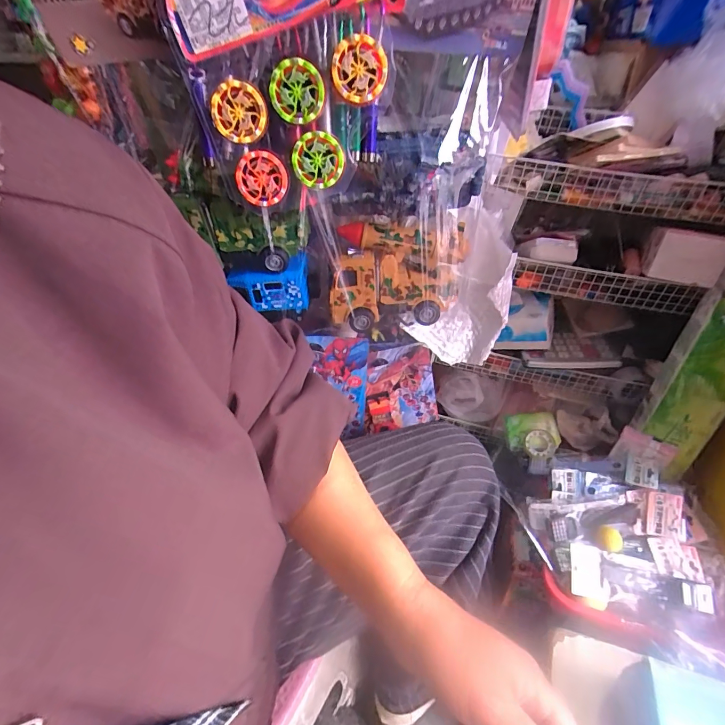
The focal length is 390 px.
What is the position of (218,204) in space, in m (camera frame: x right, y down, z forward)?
(-0.139, -0.152, 0.378)

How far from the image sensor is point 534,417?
2.071ft

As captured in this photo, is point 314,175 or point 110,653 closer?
point 110,653

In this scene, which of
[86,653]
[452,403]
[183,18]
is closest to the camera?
[86,653]

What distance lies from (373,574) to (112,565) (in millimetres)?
163

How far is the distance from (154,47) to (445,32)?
0.24 meters

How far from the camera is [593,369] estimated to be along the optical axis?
58.3 cm

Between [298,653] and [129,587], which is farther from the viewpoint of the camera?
[298,653]

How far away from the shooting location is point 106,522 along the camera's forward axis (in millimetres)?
138

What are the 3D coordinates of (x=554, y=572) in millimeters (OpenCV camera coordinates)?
(233, 256, 479)

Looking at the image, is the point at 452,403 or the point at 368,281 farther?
the point at 452,403

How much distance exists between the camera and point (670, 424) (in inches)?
20.30

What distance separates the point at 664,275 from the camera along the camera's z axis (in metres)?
0.50

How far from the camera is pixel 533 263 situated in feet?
1.76

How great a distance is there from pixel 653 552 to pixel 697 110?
0.51 m

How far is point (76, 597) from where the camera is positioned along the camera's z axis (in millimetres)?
128

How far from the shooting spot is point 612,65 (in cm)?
52.5

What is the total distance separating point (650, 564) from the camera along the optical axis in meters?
0.47

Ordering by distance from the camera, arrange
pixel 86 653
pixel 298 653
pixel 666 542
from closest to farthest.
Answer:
1. pixel 86 653
2. pixel 298 653
3. pixel 666 542

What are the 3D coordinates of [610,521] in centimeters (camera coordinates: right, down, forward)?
(31.4, 20.2, 49.9)

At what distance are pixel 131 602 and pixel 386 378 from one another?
430mm

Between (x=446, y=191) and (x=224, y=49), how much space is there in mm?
215

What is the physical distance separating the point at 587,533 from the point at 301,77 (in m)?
0.58
